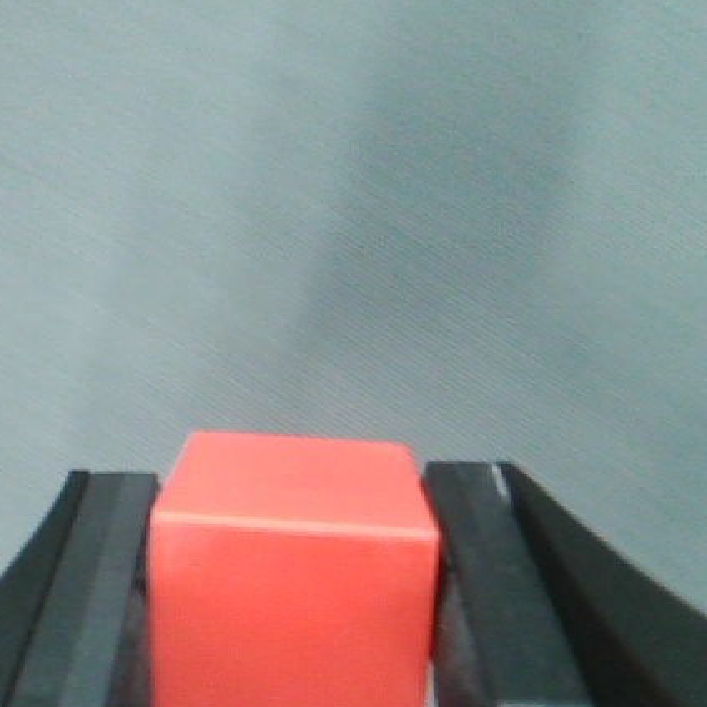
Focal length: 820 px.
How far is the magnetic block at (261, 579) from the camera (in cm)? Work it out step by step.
Actual size ~ 3.4 cm
Edge pixels: (148, 579), (436, 579)
Size in pixels = 436 - 148 = 288 px
Distance = focal length * actual size / size in pixels = 820 * 3.4 / 288 = 9.7 cm
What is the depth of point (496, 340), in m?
0.232
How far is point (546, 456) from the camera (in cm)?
23.0
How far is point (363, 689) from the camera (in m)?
0.101
